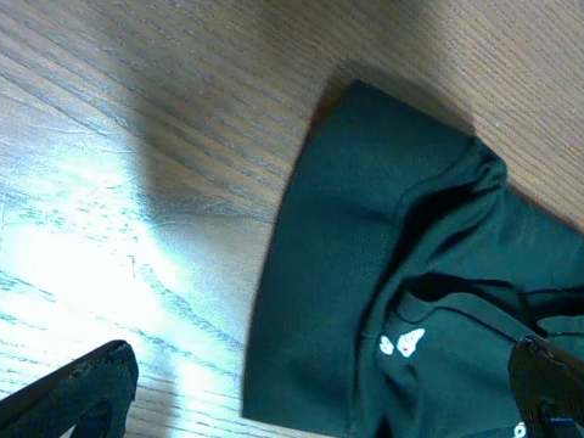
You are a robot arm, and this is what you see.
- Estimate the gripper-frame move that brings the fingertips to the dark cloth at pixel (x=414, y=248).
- 1.9 in right, 1.4 in down and 4.4 in forward
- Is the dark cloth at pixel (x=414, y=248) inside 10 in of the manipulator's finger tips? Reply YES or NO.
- YES
